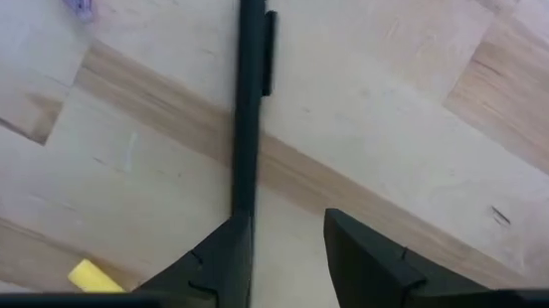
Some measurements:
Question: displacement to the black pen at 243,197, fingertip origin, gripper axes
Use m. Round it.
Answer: 0.02 m to the left, 0.00 m up, 0.02 m forward

